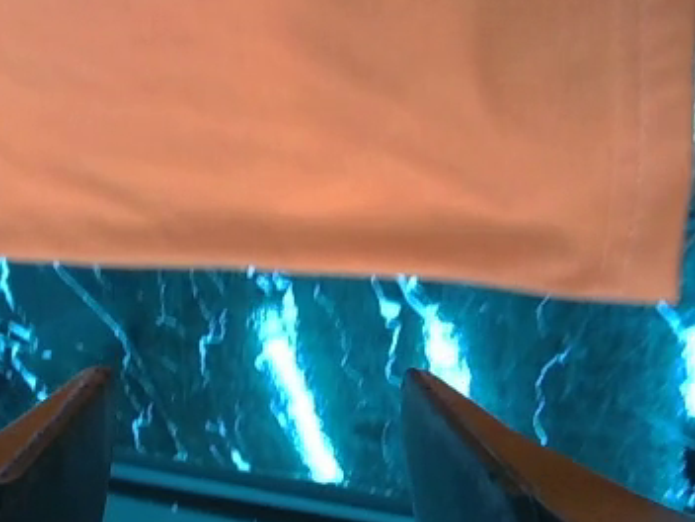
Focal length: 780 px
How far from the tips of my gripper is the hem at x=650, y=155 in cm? 11.9
